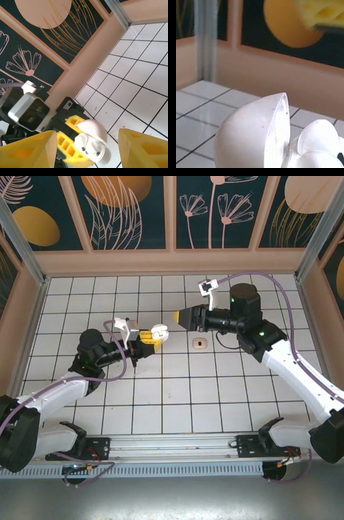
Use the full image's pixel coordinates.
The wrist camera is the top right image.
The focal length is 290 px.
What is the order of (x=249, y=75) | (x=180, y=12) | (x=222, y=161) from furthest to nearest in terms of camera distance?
1. (x=249, y=75)
2. (x=180, y=12)
3. (x=222, y=161)

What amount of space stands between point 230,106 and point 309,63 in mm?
235

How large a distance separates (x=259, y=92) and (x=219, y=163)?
2.612 ft

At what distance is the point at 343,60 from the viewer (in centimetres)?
72.9

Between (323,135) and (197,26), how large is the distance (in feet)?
2.691

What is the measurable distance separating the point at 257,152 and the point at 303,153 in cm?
1.8

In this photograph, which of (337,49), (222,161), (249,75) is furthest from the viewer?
(249,75)

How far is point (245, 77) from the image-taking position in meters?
0.875

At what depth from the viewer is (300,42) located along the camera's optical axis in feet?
2.529

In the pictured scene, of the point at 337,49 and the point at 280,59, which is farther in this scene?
the point at 280,59

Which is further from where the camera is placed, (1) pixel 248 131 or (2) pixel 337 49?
(2) pixel 337 49

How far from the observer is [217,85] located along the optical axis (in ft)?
2.754

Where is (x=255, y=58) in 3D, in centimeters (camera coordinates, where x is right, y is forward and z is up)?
(-0.9, 84.4, 7.0)

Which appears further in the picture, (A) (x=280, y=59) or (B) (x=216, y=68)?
(B) (x=216, y=68)

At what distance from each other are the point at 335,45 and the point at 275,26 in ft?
0.549

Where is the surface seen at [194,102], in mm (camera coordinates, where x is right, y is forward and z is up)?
(-154, 725, -46)

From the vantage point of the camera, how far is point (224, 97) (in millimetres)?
768

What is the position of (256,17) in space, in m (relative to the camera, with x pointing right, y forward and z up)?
(-0.006, 0.811, 0.176)

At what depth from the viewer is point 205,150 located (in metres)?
0.543

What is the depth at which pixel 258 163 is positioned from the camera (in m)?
0.063

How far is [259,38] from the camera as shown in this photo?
824 millimetres

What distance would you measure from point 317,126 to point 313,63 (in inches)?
27.47

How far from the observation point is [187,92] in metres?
0.778
